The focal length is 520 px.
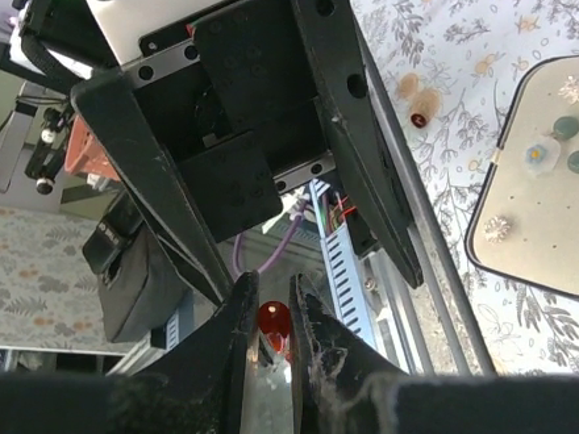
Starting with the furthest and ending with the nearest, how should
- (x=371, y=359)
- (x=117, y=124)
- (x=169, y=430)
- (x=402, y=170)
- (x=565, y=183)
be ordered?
(x=402, y=170), (x=565, y=183), (x=117, y=124), (x=371, y=359), (x=169, y=430)

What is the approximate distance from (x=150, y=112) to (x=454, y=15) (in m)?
0.406

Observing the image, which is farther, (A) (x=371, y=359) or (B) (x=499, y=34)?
(B) (x=499, y=34)

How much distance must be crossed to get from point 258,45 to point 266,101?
2.4cm

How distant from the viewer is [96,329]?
211.1 centimetres

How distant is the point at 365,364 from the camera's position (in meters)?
0.080

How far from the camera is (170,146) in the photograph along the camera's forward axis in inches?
8.18

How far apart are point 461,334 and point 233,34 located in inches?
11.88

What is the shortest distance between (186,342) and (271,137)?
14.3 centimetres

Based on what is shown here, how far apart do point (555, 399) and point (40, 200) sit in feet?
8.895

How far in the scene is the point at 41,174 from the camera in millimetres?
1465

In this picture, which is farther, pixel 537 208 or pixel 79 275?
pixel 79 275

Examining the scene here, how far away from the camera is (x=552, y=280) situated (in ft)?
1.040

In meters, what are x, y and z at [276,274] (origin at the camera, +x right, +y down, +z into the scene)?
(-0.015, 0.068, 0.617)

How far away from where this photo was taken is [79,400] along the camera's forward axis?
0.109 feet

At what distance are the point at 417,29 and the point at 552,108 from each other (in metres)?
0.232

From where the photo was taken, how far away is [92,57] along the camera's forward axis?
0.255 m

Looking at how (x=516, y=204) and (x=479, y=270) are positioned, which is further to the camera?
(x=479, y=270)

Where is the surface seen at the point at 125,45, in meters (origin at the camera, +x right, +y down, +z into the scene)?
(-0.061, -0.064, 0.189)

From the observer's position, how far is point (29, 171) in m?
1.461

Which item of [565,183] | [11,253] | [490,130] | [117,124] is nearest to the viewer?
[117,124]

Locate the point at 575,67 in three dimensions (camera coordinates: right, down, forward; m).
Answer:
(0.192, -0.100, 0.346)

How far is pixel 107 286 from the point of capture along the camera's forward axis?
2.697 feet
